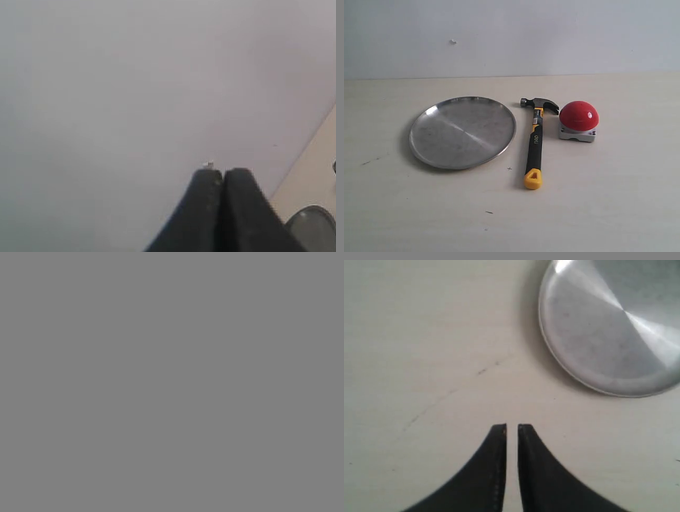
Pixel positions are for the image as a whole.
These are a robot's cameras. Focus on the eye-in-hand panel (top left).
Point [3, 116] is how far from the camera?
75.5 centimetres
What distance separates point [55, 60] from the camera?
69.3 centimetres
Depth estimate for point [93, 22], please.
65.3 centimetres
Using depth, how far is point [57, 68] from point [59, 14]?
8.4 centimetres
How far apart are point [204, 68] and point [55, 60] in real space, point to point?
20.7 centimetres
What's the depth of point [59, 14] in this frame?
65.0 centimetres
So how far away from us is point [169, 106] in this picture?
72.5 centimetres
